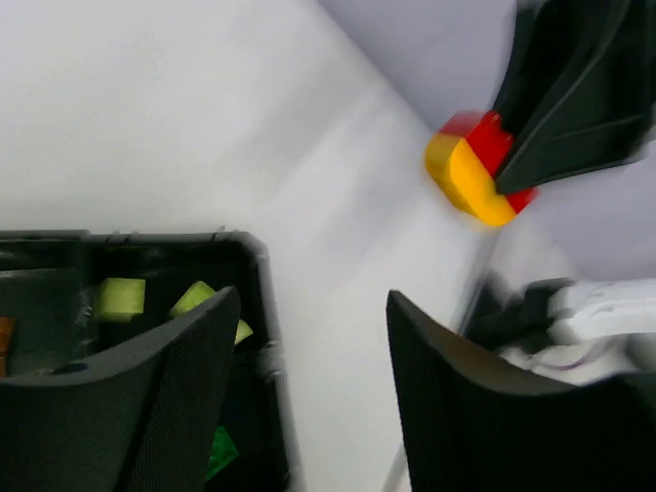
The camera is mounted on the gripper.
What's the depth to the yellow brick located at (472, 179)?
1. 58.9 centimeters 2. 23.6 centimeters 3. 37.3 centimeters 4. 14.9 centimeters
2. 23.6 centimeters
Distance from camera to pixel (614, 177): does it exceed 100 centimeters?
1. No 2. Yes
1. No
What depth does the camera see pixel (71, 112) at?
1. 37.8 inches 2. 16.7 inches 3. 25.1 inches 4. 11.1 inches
2. 16.7 inches
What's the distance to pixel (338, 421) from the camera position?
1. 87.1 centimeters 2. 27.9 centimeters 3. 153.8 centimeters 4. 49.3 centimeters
4. 49.3 centimeters
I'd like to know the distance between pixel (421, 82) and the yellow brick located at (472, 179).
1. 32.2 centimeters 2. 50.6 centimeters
2. 50.6 centimeters
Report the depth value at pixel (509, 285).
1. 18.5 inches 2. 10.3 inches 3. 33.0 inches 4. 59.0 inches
3. 33.0 inches
